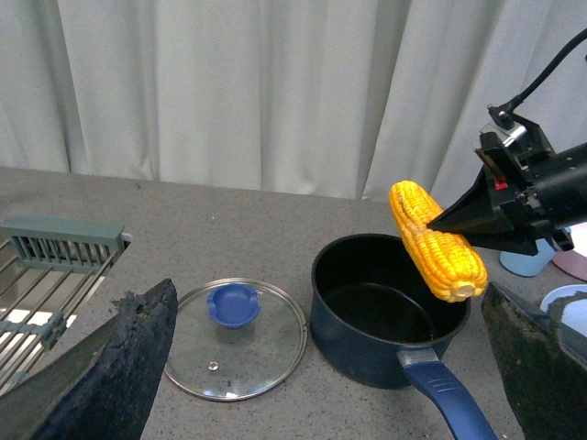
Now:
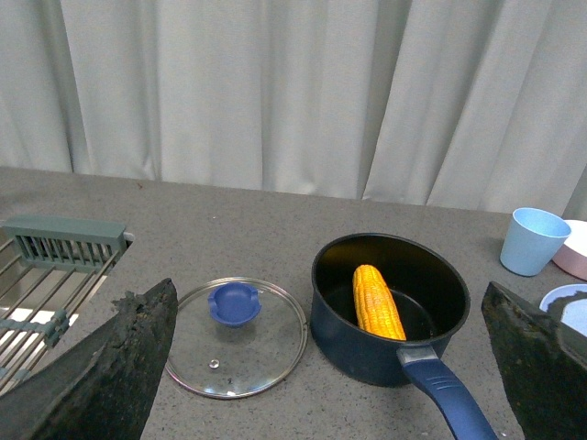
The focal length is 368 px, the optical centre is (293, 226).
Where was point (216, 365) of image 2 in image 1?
[216, 367]
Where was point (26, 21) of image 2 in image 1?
[22, 20]
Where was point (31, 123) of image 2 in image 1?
[28, 123]
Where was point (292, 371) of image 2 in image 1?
[291, 373]
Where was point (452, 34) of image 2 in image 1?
[452, 33]
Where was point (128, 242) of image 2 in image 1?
[126, 243]
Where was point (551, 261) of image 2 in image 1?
[551, 262]
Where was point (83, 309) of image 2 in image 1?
[81, 310]
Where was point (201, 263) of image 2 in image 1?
[199, 264]
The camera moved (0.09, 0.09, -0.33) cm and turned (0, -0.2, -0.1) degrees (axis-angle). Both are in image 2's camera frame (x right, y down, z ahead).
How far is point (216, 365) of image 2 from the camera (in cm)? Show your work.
In image 1: (216, 367)
Lens distortion: small
Without the rotation = (216, 367) rotated by (0, 0.2, 0.1) degrees = (217, 367)
Disparity in y = 367 - 365 = 2 px, too small to triangulate
Depth by eye: about 39.1 cm
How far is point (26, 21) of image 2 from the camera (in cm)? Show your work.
In image 1: (22, 20)
Lens distortion: small
Without the rotation = (22, 20) rotated by (0, 0.2, 0.1) degrees = (24, 20)
Disparity in x = 24 - 26 = -2 px, too small to triangulate
Depth by eye: about 58.7 cm
